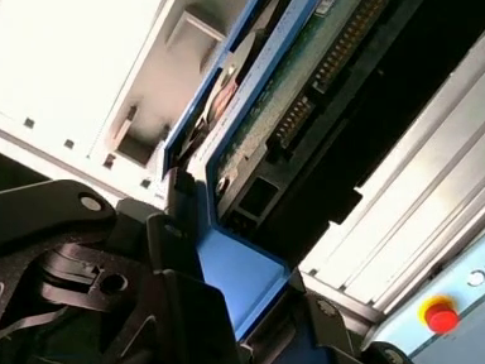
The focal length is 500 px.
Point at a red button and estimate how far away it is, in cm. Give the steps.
Pixel: (441, 316)
Endpoints: (430, 307), (453, 329)
Size in the image = √((453 − 430)² + (329 − 307)²) = 32 px
True size ≈ 3.0 cm
Depth = focal length × true size ÷ size in the image = 500 × 3.0 ÷ 32 = 46.9 cm
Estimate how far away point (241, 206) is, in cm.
13.1
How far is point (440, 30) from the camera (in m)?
0.11
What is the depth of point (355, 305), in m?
0.55
